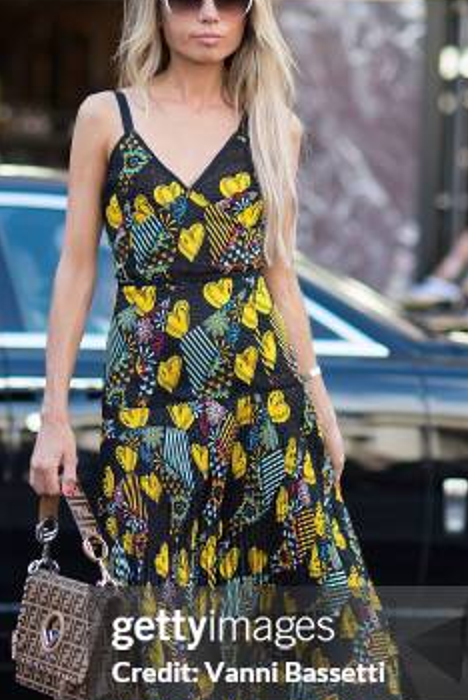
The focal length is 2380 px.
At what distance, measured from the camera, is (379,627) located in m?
4.56

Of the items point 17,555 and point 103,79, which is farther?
point 103,79

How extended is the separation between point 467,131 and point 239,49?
7.98 metres

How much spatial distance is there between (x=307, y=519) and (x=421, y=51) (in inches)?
311

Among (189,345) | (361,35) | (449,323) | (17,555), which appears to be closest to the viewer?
(189,345)

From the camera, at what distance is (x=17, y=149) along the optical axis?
45.1 feet

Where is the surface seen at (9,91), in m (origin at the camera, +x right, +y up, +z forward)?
(-1.31, 1.50, 13.86)

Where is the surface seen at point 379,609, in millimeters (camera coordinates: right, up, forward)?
(280, -500, 4593)

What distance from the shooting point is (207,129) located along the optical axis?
447cm

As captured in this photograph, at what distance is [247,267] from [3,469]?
2.15 metres

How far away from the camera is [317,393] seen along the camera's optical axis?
4583 mm

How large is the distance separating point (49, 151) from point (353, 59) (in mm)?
2334

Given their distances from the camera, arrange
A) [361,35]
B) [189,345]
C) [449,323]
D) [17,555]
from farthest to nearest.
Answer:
[361,35] → [449,323] → [17,555] → [189,345]

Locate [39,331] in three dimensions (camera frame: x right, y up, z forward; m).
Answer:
(-0.54, 0.05, 6.65)

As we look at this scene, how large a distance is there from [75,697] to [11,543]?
6.95 feet

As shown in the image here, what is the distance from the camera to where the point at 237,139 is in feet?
14.7

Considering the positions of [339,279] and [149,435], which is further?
[339,279]

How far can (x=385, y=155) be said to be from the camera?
1211 centimetres

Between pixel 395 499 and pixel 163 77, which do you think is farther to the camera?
pixel 395 499

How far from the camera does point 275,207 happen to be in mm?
4470

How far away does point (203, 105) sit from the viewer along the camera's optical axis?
450 centimetres

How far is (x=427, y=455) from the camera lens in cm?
657

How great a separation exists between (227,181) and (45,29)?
335 inches
